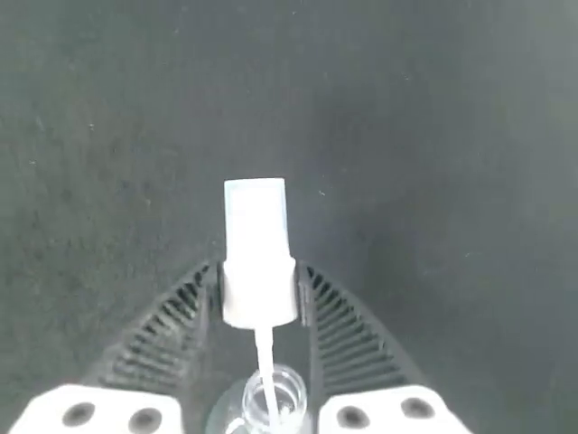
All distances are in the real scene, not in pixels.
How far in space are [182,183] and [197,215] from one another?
1.8cm

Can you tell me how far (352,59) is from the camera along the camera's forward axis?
8.87 inches

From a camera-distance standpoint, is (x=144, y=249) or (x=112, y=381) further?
(x=144, y=249)

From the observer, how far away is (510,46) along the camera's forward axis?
237 millimetres

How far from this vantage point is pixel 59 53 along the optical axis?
206 mm

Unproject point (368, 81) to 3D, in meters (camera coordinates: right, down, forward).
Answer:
(0.046, -0.072, 0.226)

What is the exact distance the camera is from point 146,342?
95mm

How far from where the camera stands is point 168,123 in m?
0.212

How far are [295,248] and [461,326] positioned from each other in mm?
105

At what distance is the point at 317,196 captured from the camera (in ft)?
0.729

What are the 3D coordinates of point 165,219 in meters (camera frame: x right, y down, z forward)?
(-0.061, 0.003, 0.212)

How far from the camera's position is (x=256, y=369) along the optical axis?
20.5 cm

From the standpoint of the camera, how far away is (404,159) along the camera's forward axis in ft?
0.749

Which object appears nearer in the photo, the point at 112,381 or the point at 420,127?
the point at 112,381

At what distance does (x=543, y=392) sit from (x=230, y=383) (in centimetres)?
18.5

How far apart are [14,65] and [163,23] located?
76 millimetres

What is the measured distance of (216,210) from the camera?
0.215m

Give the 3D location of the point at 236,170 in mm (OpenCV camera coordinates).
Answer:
(-25, -22, 216)

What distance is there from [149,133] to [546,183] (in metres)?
0.225

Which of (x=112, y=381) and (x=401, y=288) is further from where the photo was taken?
(x=401, y=288)

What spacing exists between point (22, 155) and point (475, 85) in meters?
0.244
